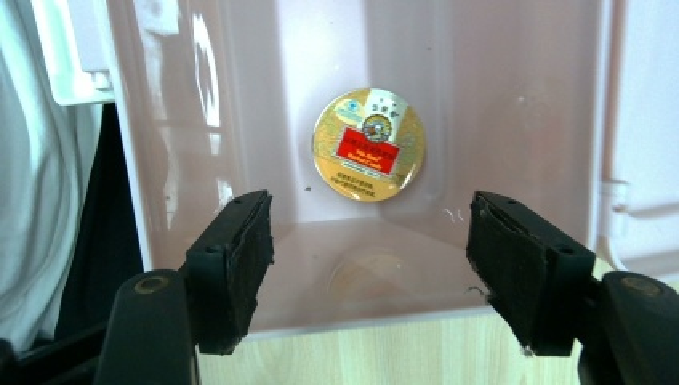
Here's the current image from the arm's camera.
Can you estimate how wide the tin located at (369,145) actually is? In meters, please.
0.069 m.
